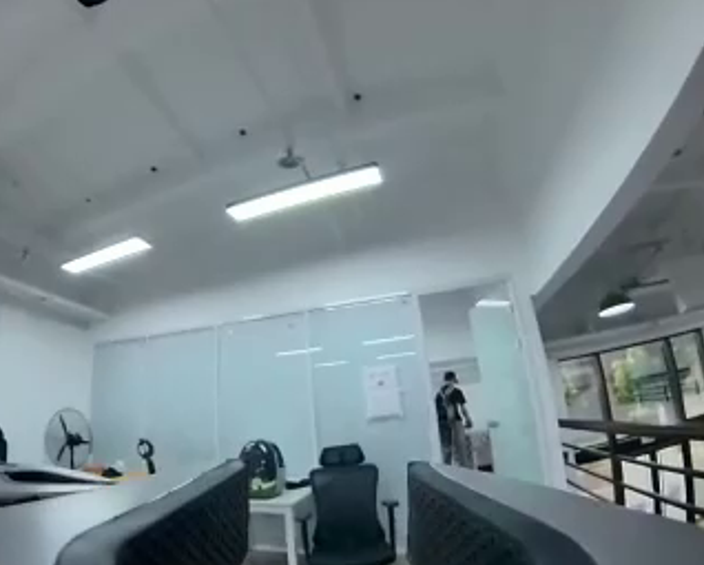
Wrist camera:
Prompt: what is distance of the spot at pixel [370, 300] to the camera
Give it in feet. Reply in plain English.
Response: That's 10.7ft.

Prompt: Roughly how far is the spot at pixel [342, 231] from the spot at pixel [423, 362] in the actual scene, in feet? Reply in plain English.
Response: Straight line: 5.3ft.

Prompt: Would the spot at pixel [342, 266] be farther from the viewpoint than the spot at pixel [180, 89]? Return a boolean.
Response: true

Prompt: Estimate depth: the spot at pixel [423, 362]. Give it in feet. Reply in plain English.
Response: Approximately 9.7ft.

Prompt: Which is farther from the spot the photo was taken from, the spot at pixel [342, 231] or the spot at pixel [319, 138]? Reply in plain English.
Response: It's the spot at pixel [342, 231].

